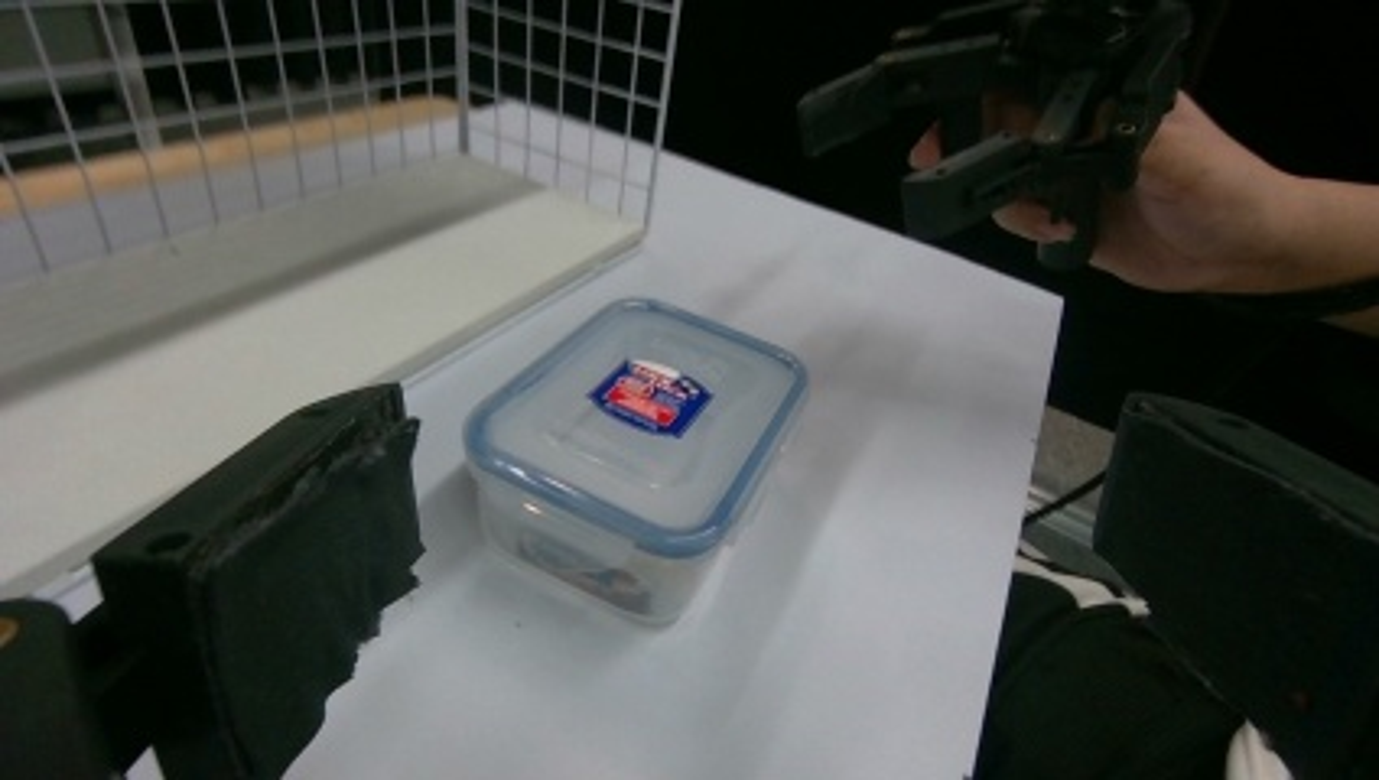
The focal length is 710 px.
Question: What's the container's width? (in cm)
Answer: 9.4

